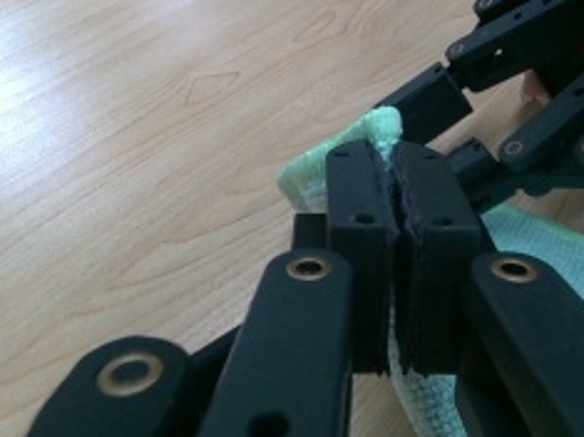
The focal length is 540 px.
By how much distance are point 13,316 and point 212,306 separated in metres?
0.06

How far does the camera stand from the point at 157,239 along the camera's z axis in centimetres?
19.0

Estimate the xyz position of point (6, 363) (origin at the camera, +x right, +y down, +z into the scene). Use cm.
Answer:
(-8.0, 4.1, 16.3)

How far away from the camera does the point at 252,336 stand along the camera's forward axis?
6.1 centimetres

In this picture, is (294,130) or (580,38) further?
(294,130)

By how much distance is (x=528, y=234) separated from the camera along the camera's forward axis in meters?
0.17

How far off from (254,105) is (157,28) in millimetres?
79

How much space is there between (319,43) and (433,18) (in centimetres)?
6.8

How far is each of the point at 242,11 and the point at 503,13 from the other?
0.479ft

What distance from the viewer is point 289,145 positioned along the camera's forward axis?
221 millimetres

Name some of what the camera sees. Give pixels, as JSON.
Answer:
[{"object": "green cloth", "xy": [381, 125]}]

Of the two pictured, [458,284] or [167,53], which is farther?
[167,53]

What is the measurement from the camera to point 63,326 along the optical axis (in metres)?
0.17

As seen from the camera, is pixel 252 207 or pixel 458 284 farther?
pixel 252 207

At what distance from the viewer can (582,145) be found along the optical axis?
135mm

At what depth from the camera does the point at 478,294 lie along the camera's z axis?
67 millimetres

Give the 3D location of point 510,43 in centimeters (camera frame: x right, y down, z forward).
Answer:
(7.7, -6.1, 18.0)

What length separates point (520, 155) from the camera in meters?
0.14
